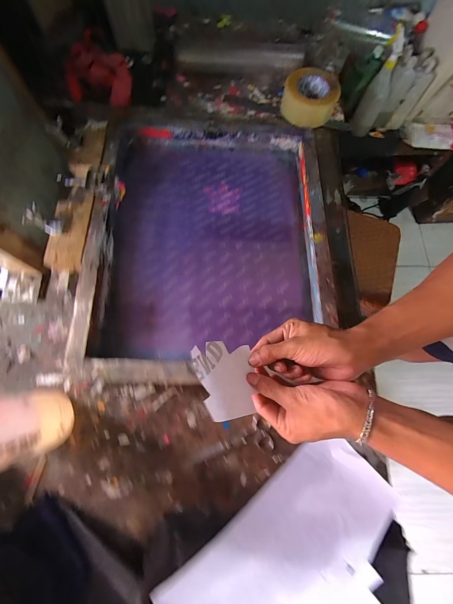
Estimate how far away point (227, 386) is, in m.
0.259
